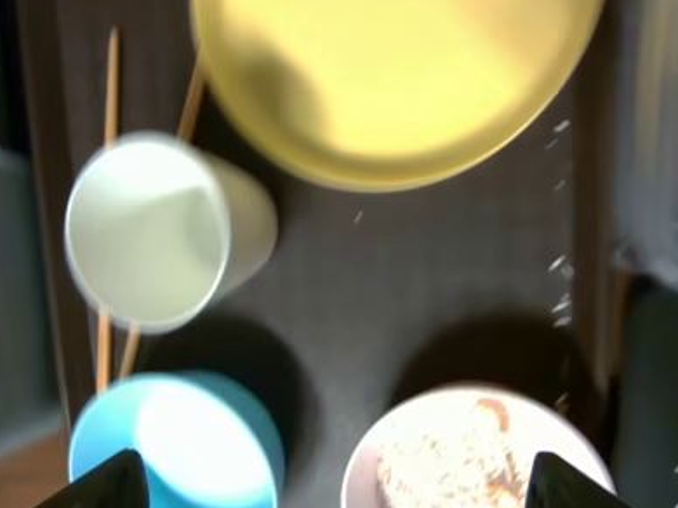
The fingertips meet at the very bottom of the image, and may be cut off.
the yellow plate at (379, 79) L-R distance from jaws = 2.2 cm to the right.
the light blue bowl at (186, 416) L-R distance from jaws = 8.5 cm to the left.
the yellow plate at (379, 79) vertical offset from gripper line, end-effector frame = 5.2 cm up.
